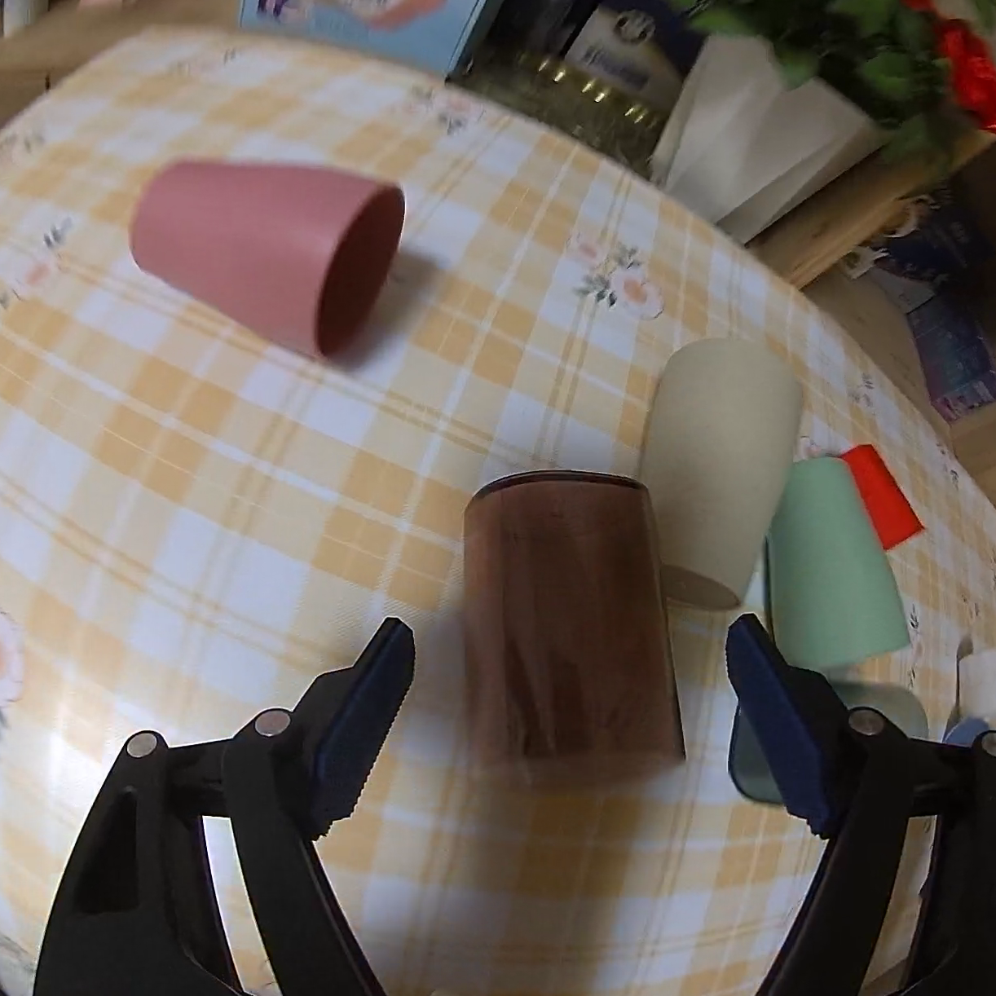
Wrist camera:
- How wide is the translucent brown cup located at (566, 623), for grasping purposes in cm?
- 6.1 centimetres
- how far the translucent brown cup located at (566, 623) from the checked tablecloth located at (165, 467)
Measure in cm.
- 15.6 centimetres
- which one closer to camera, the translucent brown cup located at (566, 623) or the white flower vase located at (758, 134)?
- The translucent brown cup
